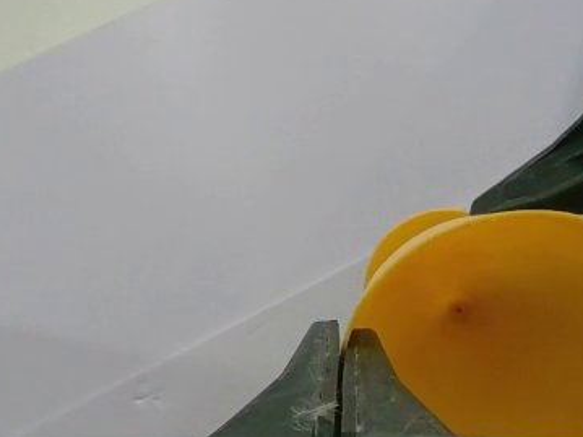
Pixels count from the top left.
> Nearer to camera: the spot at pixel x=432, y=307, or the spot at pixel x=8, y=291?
the spot at pixel x=432, y=307
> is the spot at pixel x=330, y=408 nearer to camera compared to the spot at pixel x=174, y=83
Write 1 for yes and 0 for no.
1
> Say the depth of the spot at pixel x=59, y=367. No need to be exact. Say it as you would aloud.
sixty-four centimetres
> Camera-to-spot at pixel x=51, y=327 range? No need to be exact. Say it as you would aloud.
sixty-five centimetres
